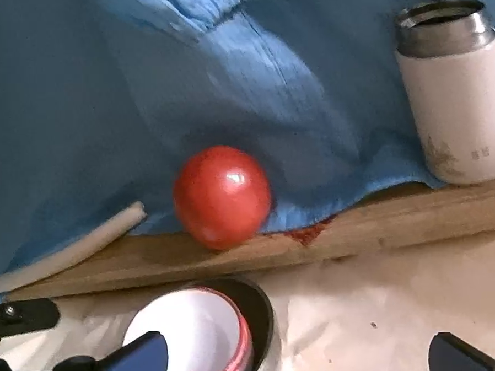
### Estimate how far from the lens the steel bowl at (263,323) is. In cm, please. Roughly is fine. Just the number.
26

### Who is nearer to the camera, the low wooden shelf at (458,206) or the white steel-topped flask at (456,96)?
white steel-topped flask

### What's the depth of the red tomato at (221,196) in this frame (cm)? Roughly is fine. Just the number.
27

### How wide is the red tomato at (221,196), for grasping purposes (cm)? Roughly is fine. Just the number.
7

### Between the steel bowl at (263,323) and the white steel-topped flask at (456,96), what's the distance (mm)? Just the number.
185

